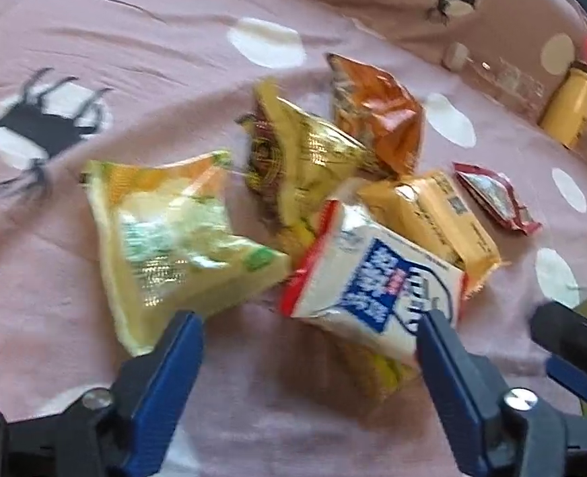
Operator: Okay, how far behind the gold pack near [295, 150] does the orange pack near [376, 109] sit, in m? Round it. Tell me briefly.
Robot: Roughly 0.05 metres.
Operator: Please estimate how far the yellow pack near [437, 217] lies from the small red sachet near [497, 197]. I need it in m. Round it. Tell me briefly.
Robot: Estimated: 0.11 metres.
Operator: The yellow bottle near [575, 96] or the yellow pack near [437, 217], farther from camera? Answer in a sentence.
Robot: The yellow bottle is further away.
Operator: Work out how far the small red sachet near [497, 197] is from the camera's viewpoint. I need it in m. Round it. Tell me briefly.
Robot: Approximately 0.32 metres.
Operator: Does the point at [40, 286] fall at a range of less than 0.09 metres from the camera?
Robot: no
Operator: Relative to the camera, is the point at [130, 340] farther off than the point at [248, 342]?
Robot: no
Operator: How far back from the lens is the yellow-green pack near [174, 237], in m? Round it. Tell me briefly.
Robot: Depth: 0.17 metres.
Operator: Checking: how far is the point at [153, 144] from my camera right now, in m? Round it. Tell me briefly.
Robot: About 0.21 metres from the camera.
